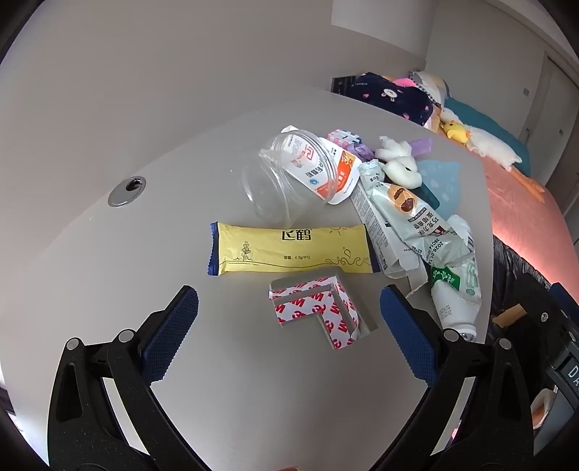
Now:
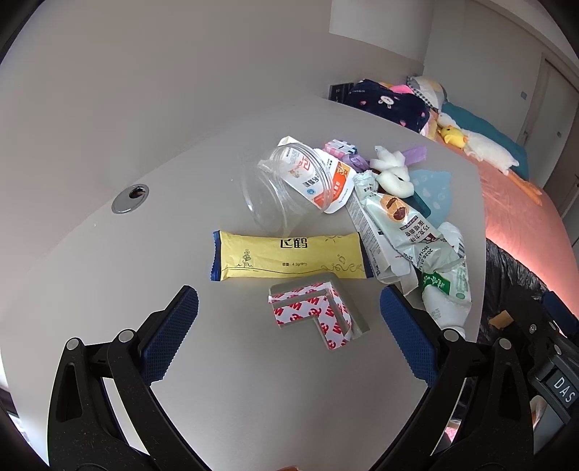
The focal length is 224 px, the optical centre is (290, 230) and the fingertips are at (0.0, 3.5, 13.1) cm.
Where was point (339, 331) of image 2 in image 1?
[345, 329]
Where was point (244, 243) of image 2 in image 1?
[243, 235]
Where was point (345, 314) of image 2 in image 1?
[351, 311]
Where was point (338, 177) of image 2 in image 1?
[343, 166]
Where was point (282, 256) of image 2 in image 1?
[284, 248]
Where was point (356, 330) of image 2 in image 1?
[363, 328]
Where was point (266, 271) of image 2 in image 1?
[267, 264]
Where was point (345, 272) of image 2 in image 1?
[351, 266]
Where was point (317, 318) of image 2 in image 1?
[321, 315]
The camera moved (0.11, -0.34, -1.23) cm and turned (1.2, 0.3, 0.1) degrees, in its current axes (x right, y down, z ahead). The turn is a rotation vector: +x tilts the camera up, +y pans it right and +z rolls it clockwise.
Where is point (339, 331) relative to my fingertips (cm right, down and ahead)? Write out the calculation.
Match in image 1: (345, 329)
Lens distortion: small
Without the rotation = (345, 329) rotated by (-1.2, -0.3, -0.1) degrees = (344, 334)
Shift in x = 344 - 339 = 5 px, too small to triangulate
Estimated depth: about 15.7 cm
Right of the camera: about 3.8 cm
Down from the camera: about 7.8 cm
From the fingertips = (right, down, depth) - fingertips = (3.8, 7.8, 15.7) - (0.0, 3.5, 13.1) = (3.8, 4.3, 2.6) cm
Is that point where the fingertips would close? no
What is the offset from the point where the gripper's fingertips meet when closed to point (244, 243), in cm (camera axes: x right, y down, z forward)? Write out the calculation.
Match in image 1: (243, 235)
Lens distortion: small
Without the rotation = (243, 235) rotated by (-1.2, -0.3, -0.1) degrees = (242, 240)
Shift in y = 240 - 243 = -3 px, too small to triangulate
Estimated depth: about 18.9 cm
Right of the camera = (x - centre x) * depth / focal length = (244 - 290) * 18.9 / 224 = -3.9 cm
Down from the camera = (y - centre y) * depth / focal length = (243 - 230) * 18.9 / 224 = 1.1 cm
From the fingertips = (right, down, depth) - fingertips = (-3.9, 1.1, 18.9) - (0.0, 3.5, 13.1) = (-3.9, -2.4, 5.8) cm
Is that point where the fingertips would close? no
